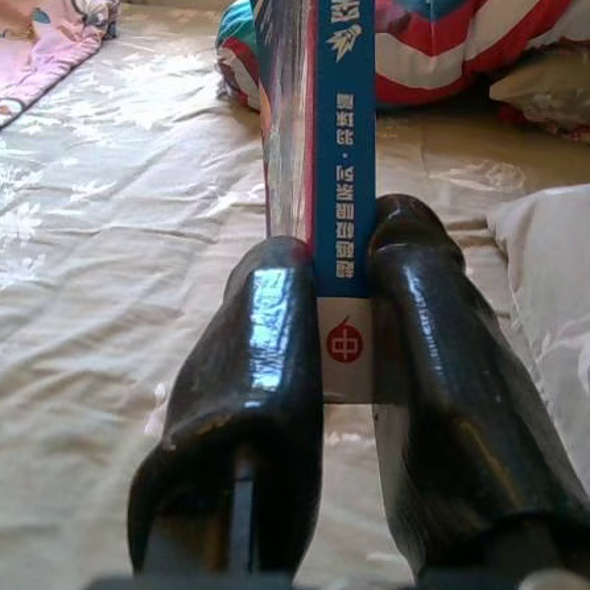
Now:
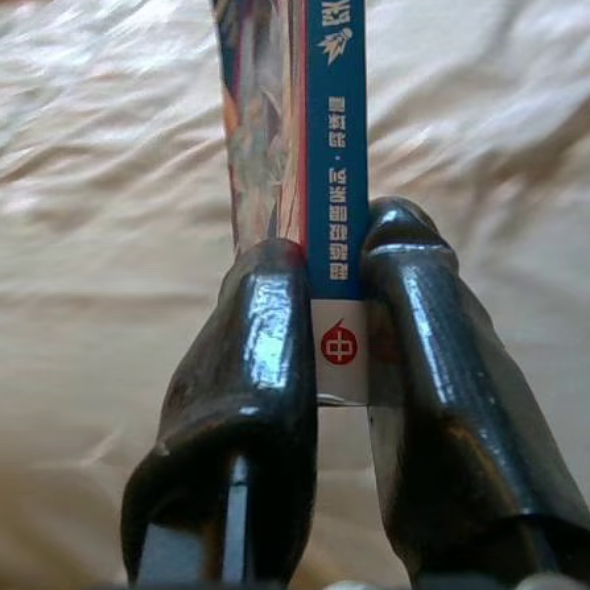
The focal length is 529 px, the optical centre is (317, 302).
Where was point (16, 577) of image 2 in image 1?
out of view
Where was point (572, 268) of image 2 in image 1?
[326, 511]
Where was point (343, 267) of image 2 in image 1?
moved
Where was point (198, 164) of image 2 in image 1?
[53, 397]
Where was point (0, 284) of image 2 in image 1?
out of view
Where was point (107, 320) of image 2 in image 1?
out of view
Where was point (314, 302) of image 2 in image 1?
moved
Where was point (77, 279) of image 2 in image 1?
out of view
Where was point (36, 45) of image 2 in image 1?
out of view
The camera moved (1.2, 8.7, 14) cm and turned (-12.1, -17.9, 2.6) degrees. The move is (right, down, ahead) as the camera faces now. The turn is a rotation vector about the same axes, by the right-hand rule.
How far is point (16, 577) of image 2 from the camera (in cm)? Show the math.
Match in image 1: out of view, so can't triangulate
Depth by eye ≈ 28.2 cm
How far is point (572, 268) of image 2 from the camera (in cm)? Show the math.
Match in image 1: (326, 511)
Lens distortion: small
Corrected for the turn = (326, 511) rotated by (12.1, 17.9, -2.6) degrees = (500, 393)
Parallax in y = 393 - 268 = 125 px
Pixels from centre = 393 - 302 = 91 px
Depth = (focal length * move down - pixels from centre * move ahead) / parallax = (529 * 8.7 - 91 * 14) / 125 = (4602.3 - 1274) / 125 = 3328.3 / 125 = 26.6 cm
